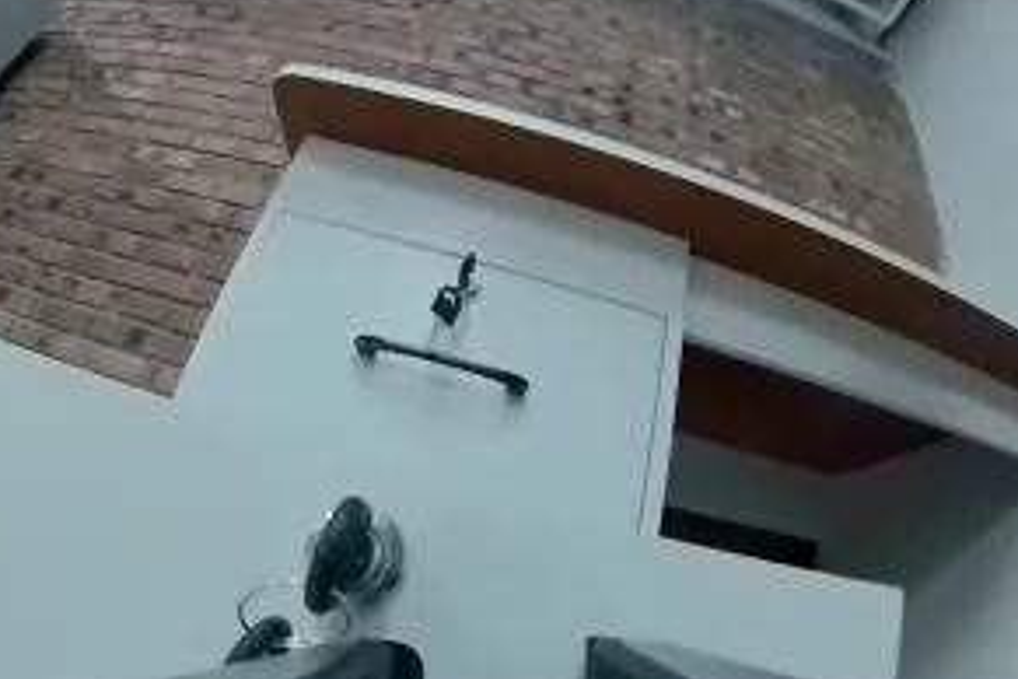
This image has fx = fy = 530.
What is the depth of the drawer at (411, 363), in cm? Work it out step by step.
Actual span ~ 31.3 cm
Endpoints: (214, 314), (655, 424)
Span in the image = sqrt((655 - 214)**2 + (424 - 314)**2) = 455 px
Distance from the camera = focal length * actual span / span in the image = 530 * 31.3 / 455 = 36.5 cm
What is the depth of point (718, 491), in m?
0.786
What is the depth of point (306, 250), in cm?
36.3
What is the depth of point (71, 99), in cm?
104.2
